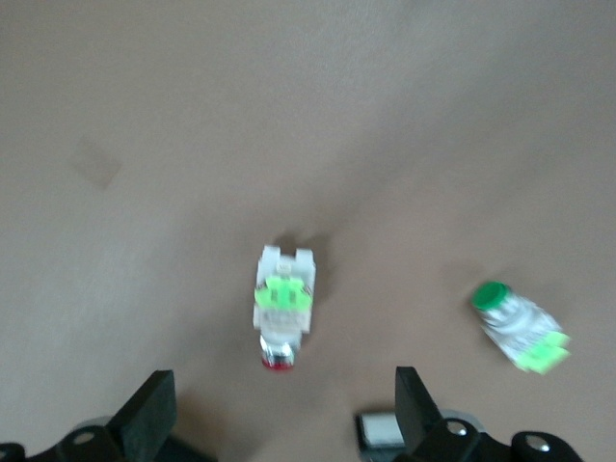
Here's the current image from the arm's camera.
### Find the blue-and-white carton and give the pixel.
Not in this picture.

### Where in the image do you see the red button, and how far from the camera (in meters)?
(x=278, y=366), 0.25 metres

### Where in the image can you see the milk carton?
Not in view.

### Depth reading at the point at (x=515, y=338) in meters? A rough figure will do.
0.25 metres.

